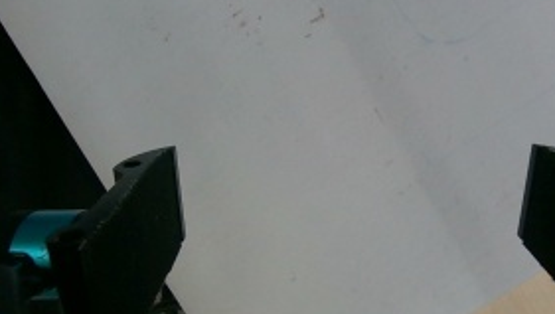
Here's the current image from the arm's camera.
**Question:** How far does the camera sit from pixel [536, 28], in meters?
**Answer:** 0.329 m

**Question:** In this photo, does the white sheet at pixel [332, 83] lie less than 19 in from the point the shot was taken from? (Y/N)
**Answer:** Y

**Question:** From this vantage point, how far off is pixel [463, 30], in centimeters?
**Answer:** 33.7 cm

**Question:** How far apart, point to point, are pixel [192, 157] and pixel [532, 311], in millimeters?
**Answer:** 316 mm

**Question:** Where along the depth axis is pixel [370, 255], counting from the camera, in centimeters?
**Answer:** 35.9 cm

